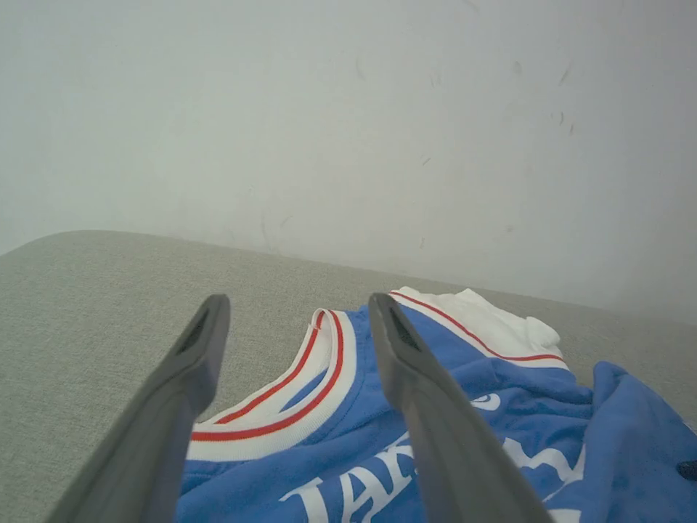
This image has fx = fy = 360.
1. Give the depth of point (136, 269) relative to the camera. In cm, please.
36.7
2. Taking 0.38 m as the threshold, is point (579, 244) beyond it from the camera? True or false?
True.
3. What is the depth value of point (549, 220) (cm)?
57.3
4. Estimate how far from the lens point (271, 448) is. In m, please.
0.199
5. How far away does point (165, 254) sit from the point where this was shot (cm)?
41.2
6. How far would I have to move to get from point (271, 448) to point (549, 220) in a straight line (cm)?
53.7
